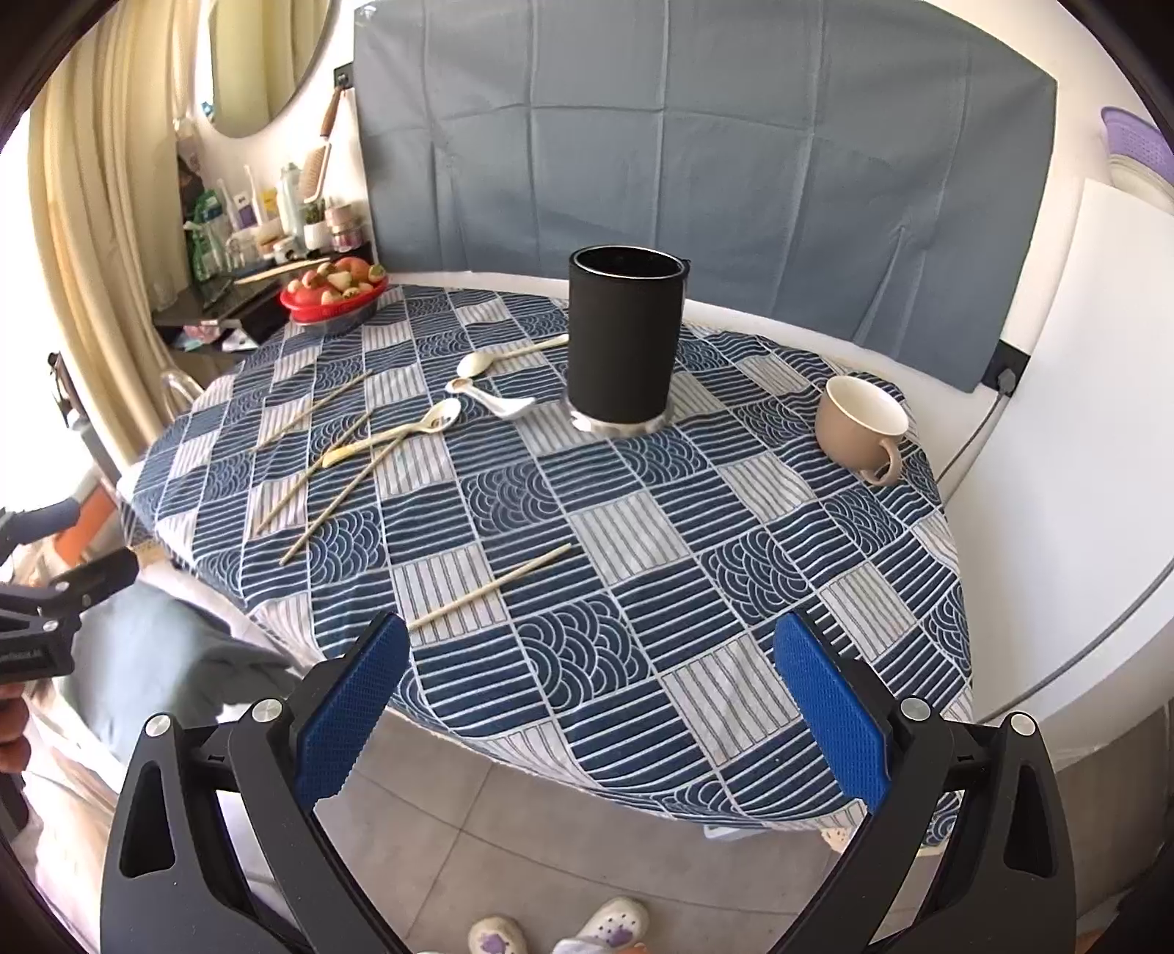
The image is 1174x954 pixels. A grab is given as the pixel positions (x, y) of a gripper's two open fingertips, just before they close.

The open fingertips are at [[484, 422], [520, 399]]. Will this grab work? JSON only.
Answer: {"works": true}

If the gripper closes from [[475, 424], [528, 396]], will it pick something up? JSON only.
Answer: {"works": true}

